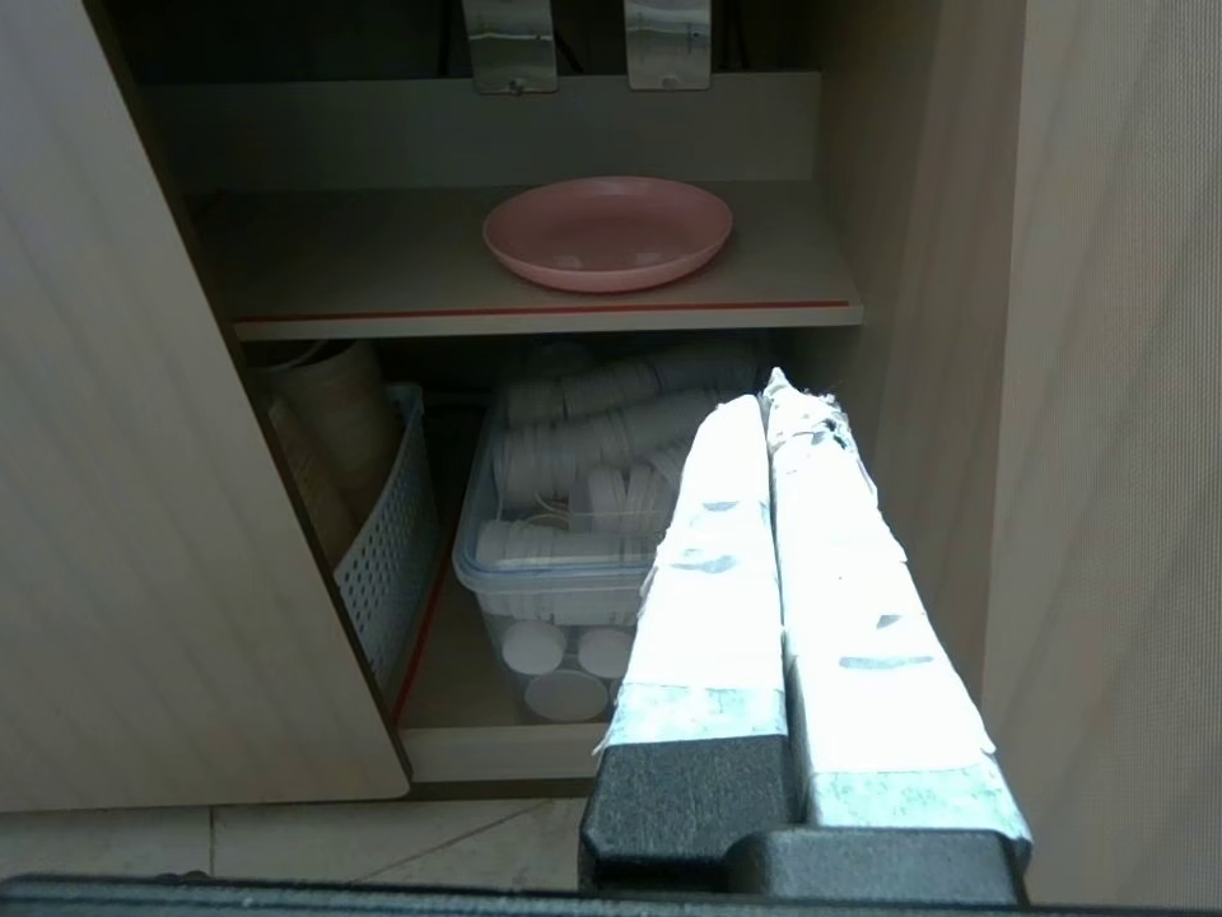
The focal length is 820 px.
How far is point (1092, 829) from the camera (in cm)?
33.7
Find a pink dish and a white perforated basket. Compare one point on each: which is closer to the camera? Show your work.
Pink dish: at (589, 233), depth ≈ 69.8 cm
White perforated basket: at (392, 558), depth ≈ 83.0 cm
Depths: 69.8 < 83.0
Answer: pink dish
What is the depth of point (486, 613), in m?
0.706
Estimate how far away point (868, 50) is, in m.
0.536
